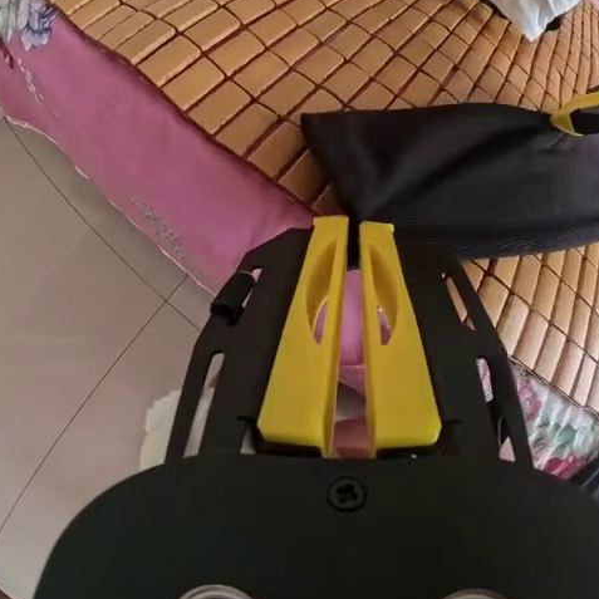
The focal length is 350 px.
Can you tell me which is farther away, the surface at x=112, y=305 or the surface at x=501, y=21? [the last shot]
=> surface at x=112, y=305
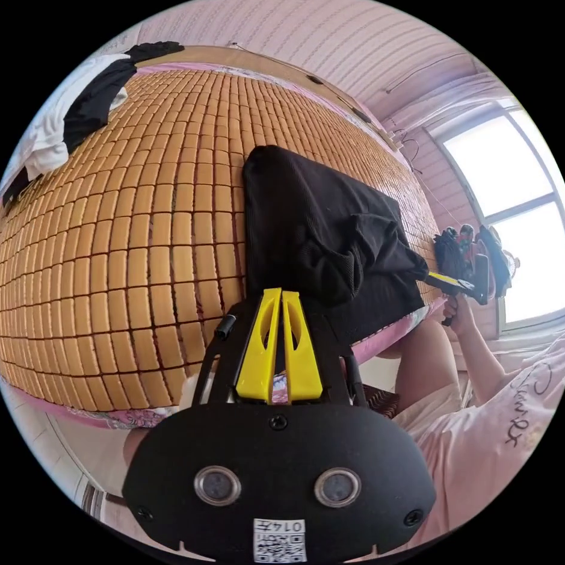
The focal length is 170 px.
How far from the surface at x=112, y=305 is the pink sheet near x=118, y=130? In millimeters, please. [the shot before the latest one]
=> 618
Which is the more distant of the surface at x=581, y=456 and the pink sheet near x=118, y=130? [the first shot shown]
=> surface at x=581, y=456
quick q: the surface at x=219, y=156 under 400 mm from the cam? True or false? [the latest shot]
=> True
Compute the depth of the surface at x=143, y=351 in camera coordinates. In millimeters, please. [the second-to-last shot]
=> 779
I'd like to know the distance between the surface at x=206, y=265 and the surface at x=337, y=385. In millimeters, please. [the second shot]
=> 167
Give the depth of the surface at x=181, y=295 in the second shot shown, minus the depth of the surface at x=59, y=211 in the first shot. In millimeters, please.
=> -613
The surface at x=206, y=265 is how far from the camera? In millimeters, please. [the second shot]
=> 173
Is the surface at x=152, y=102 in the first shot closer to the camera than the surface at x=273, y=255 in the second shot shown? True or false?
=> False
